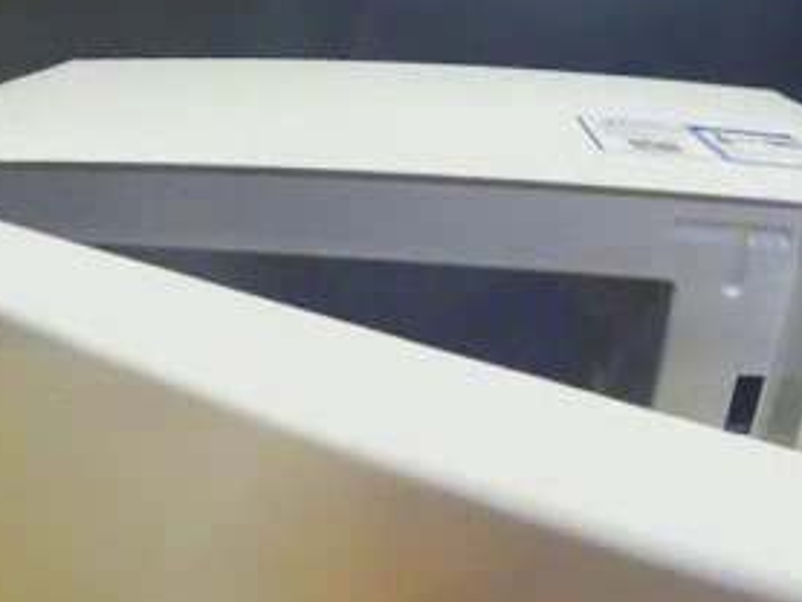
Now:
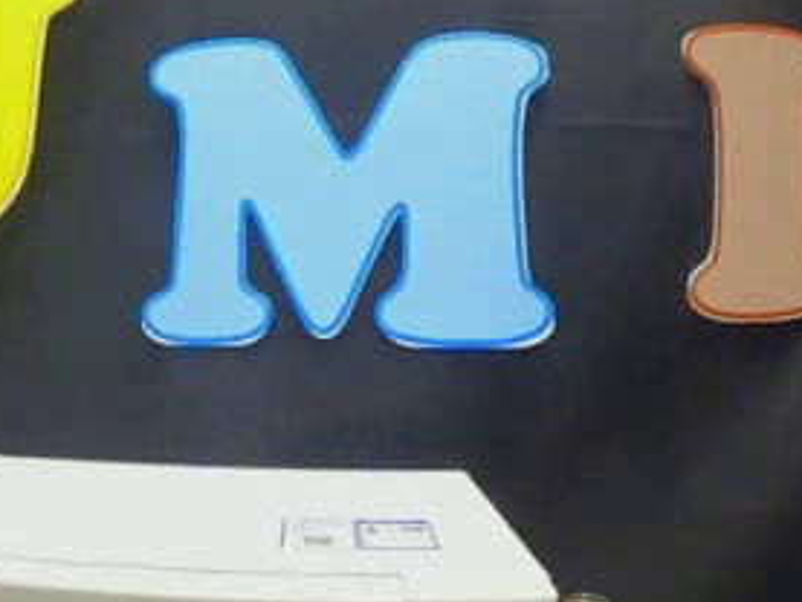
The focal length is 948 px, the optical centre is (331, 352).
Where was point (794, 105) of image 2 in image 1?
out of view
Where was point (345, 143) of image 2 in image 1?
out of view
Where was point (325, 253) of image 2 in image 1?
out of view
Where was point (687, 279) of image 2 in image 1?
out of view
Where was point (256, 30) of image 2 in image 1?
out of view
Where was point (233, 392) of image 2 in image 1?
out of view
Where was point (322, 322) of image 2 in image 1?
out of view
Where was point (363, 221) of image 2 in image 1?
out of view
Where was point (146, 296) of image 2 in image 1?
out of view
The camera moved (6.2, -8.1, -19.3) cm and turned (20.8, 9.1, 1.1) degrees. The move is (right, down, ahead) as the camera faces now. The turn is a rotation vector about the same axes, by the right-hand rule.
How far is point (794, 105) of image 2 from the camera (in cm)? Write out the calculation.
In image 1: out of view, so can't triangulate
Depth ~ 74.3 cm
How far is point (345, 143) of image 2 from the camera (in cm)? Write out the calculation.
In image 1: out of view, so can't triangulate
Depth ~ 78.1 cm
